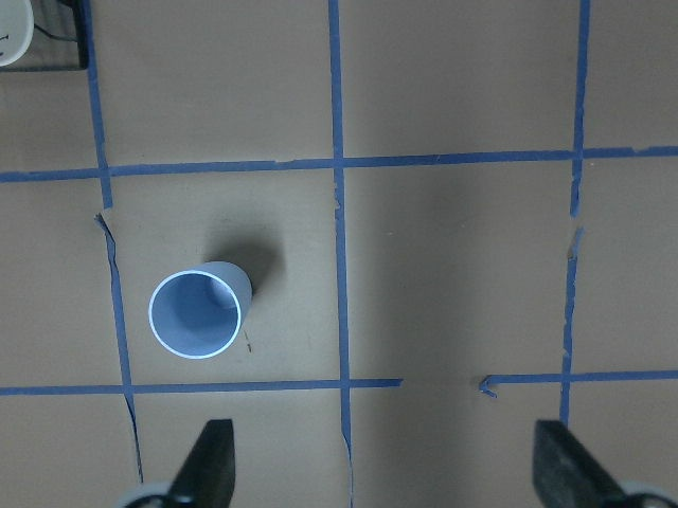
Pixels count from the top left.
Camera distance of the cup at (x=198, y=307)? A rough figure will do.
51 cm
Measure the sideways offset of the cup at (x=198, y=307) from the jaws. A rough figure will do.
16 cm to the left
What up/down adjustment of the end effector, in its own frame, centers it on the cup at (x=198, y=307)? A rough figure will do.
4 cm down
